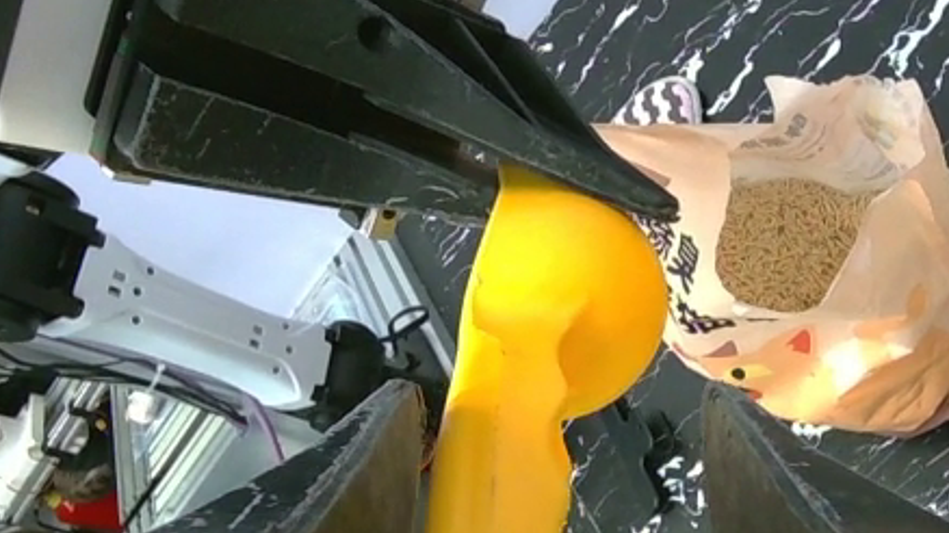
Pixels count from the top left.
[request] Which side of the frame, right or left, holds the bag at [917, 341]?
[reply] Right.
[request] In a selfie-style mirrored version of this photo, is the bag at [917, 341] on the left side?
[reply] Yes.
